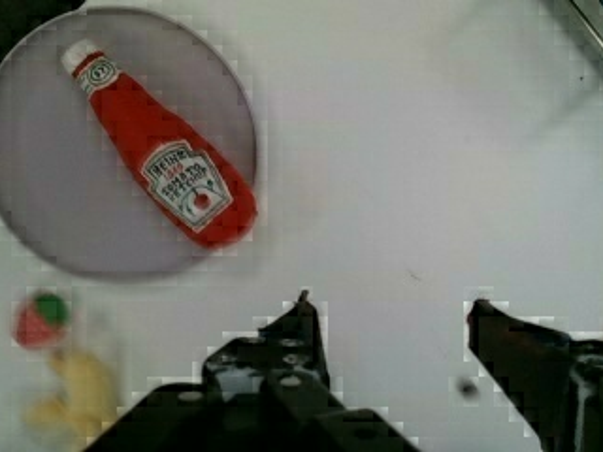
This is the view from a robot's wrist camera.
| direct distance the plate at pixel (x=36, y=206)–point (x=585, y=266) | 20.1in |
| the plate at pixel (x=36, y=206) distance to camera | 20.6in |
| the bare table at pixel (x=441, y=189) observed depth | 21.6in |
| point (x=40, y=245) depth from viewpoint | 20.5in |
| point (x=456, y=117) ↔ point (x=108, y=223) distance | 13.4in |
| point (x=304, y=25) camera range | 21.6in |
| depth of point (x=115, y=211) | 20.8in |
